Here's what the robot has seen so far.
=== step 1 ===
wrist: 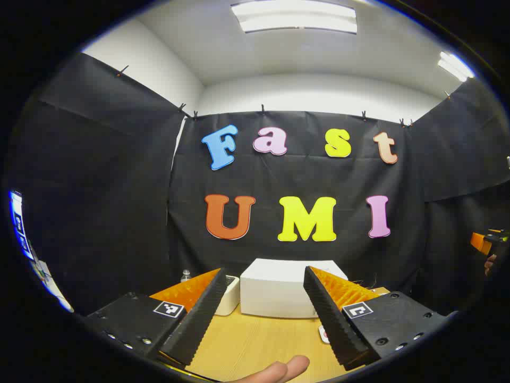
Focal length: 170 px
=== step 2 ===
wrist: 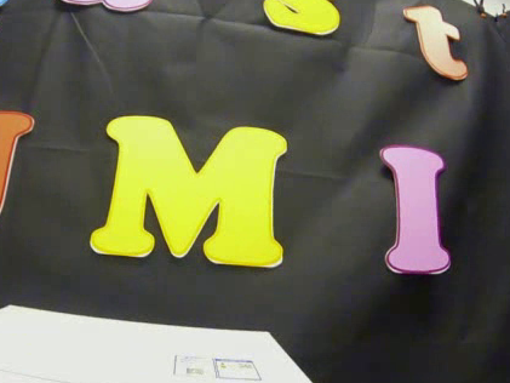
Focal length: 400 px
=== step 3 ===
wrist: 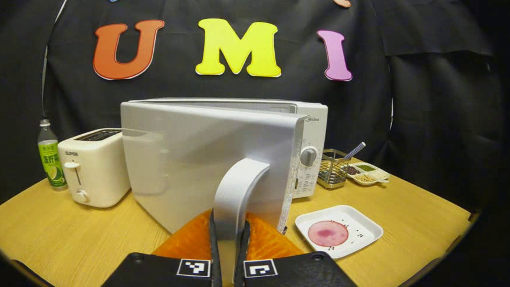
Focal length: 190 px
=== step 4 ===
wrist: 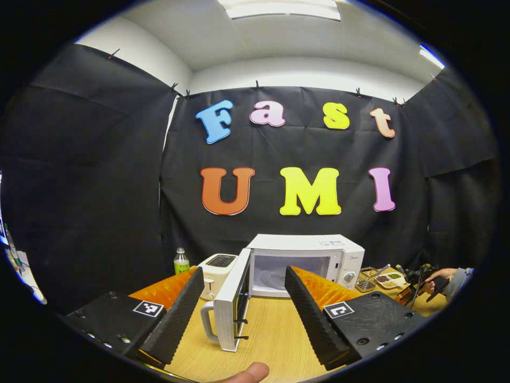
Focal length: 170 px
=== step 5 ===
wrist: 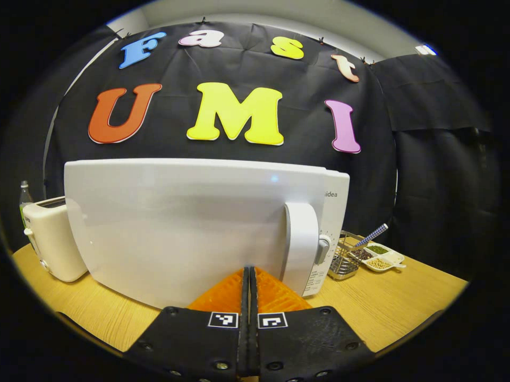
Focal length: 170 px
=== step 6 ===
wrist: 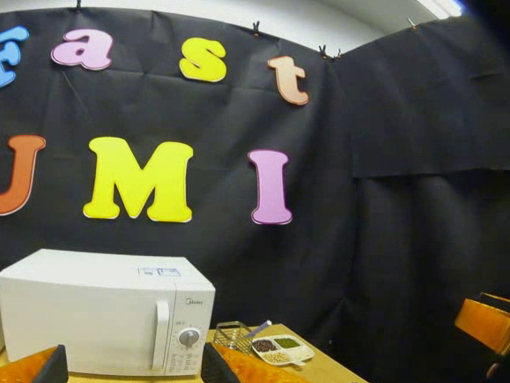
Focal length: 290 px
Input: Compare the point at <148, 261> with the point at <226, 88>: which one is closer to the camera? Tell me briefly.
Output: That would be the point at <148, 261>.
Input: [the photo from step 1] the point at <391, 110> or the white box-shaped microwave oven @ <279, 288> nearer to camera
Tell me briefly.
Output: Closer: the white box-shaped microwave oven @ <279, 288>
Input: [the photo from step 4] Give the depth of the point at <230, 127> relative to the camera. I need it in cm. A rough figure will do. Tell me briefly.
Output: Close to 97 centimeters.
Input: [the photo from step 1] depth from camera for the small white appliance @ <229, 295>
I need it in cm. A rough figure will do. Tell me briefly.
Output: I'd estimate 53 centimeters.
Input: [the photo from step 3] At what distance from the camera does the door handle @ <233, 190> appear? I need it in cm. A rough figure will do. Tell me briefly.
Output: Close to 11 centimeters.
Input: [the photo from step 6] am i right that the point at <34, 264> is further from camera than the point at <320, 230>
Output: No.
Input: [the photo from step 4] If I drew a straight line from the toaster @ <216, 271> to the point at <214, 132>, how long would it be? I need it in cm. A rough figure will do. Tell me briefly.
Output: ~88 centimeters
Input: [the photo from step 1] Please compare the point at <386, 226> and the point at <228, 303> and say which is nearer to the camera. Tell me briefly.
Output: That would be the point at <228, 303>.
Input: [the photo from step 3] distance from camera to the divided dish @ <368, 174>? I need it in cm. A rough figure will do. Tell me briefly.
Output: Around 52 centimeters.
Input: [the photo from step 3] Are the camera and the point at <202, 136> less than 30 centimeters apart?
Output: Yes.
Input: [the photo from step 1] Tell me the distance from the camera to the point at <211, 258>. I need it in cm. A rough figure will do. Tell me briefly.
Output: Looks like 91 centimeters.
